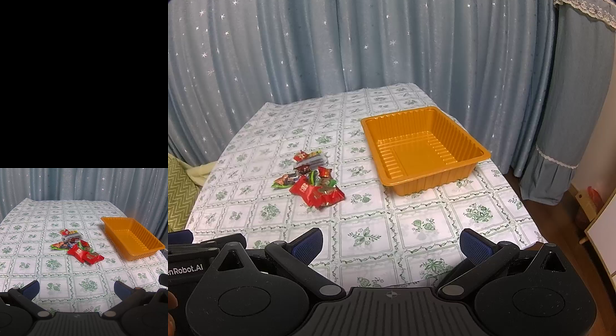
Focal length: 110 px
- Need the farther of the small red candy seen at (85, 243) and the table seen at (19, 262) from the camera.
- the small red candy
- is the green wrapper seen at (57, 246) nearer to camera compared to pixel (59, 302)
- no
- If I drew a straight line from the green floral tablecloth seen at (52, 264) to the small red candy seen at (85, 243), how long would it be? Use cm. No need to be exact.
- 15 cm
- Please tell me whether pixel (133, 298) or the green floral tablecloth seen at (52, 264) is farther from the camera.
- the green floral tablecloth seen at (52, 264)
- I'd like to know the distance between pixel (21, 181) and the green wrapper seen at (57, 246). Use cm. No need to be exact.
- 78 cm
